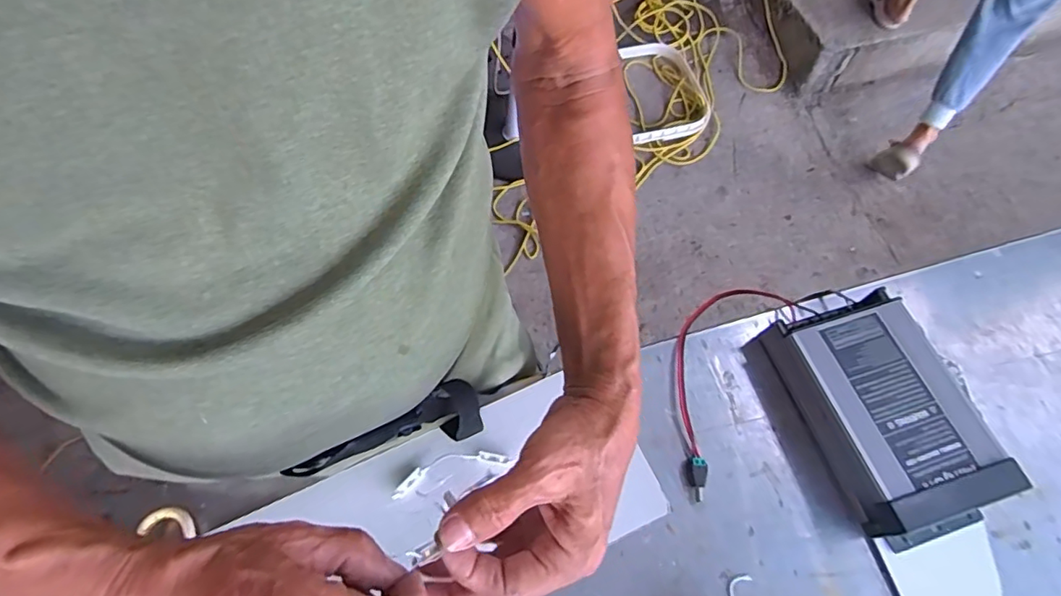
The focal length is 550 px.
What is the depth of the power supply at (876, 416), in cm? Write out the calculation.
Edge pixels: (831, 309), (950, 520)
True span ≈ 19.9 cm
Span in the image = sqrt((950 - 831)^2 + (520 - 309)^2) = 242 px
Depth = focal length * true span / span in the image = 550 * 19.9 / 242 = 45.2 cm
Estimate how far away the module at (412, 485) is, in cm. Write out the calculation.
Edge pixels: (395, 489), (433, 488)
True span ≈ 3.1 cm
Span in the image = sqrt((433 - 395)^2 + (489 - 488)^2) = 38 px
Depth = focal length * true span / span in the image = 550 * 3.1 / 38 = 44.9 cm
